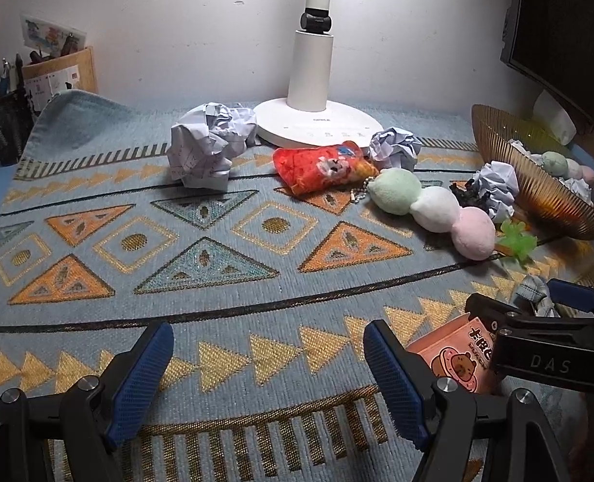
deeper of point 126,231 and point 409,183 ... point 409,183
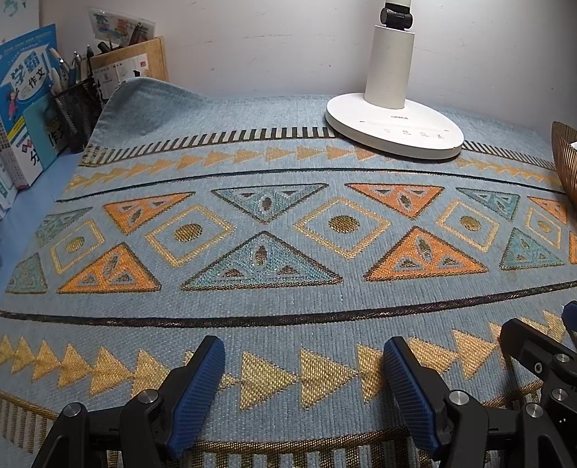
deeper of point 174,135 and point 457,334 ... point 174,135
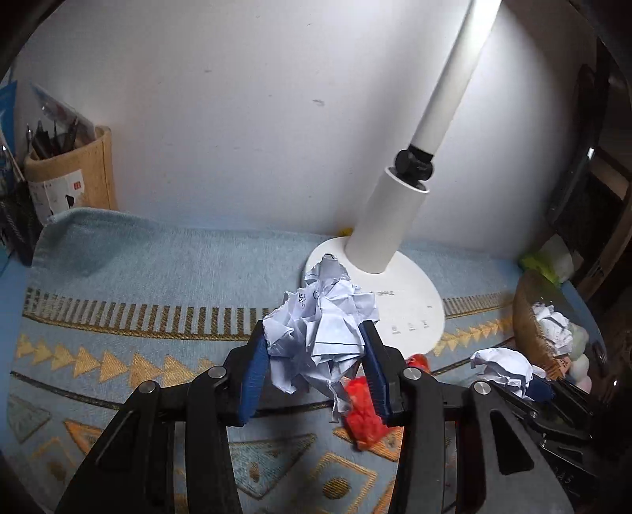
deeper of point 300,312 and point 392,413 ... point 300,312
